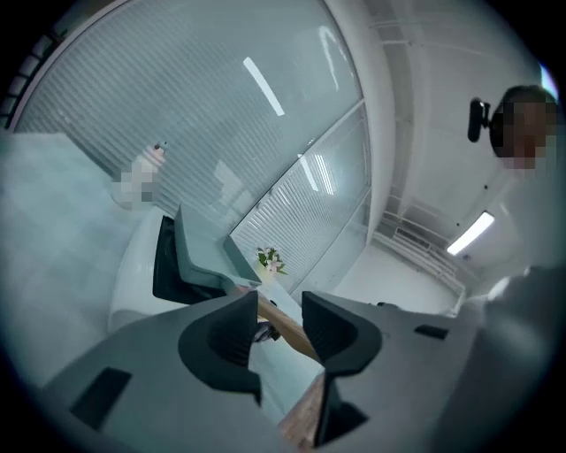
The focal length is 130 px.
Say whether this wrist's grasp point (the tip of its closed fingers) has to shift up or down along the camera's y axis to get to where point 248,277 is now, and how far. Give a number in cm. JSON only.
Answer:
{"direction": "down", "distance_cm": 6.0}

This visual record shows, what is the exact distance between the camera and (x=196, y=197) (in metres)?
0.47

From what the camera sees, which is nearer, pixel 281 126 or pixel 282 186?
pixel 281 126

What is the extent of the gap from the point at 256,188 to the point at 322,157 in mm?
510

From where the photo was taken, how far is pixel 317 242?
1.28 m

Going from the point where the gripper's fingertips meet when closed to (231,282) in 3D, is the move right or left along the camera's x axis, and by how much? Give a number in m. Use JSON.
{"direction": "left", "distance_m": 0.081}

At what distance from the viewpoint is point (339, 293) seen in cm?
296.5

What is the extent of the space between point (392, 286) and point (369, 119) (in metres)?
3.42

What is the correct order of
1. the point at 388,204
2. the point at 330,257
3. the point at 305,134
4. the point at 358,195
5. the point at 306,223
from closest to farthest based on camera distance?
the point at 305,134
the point at 306,223
the point at 358,195
the point at 330,257
the point at 388,204

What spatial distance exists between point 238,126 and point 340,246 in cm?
178.1

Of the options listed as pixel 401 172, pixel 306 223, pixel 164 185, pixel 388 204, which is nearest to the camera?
pixel 164 185

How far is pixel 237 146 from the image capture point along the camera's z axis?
0.48 meters

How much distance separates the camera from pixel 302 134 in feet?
2.08

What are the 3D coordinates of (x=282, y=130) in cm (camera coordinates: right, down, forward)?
(0.0, -45.7, 55.8)

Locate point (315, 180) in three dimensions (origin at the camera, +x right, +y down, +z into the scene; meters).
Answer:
(0.220, -0.310, 0.857)

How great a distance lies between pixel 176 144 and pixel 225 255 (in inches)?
16.20

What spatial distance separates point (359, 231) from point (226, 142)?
2.40 meters

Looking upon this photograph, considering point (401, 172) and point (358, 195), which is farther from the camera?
point (401, 172)

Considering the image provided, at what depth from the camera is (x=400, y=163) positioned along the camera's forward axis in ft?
6.38

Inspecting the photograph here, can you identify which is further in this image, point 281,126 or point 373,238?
point 373,238

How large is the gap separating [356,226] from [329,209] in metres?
1.10

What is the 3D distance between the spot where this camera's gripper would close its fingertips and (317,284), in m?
2.03

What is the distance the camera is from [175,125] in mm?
307

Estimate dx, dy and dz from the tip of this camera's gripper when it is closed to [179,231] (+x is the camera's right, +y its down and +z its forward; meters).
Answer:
(-0.180, -0.044, 0.082)

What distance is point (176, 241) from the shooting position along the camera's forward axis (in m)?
0.19

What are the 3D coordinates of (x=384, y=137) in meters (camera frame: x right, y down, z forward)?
(1.332, -1.161, 1.305)

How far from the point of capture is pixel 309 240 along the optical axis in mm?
1143
